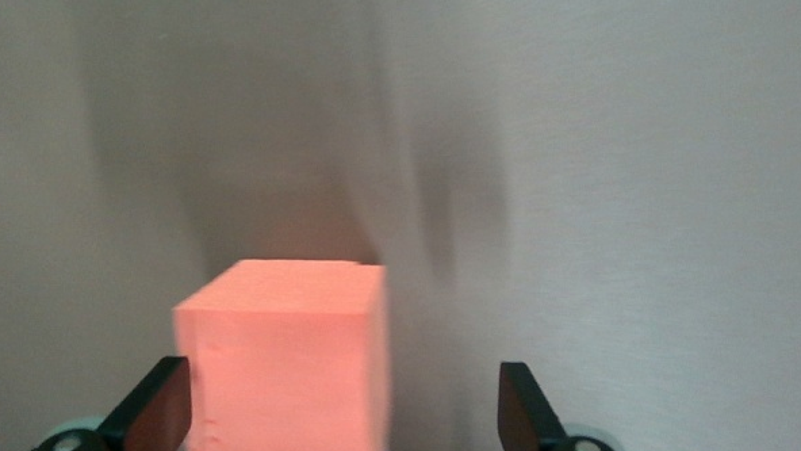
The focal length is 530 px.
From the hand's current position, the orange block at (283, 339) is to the left.
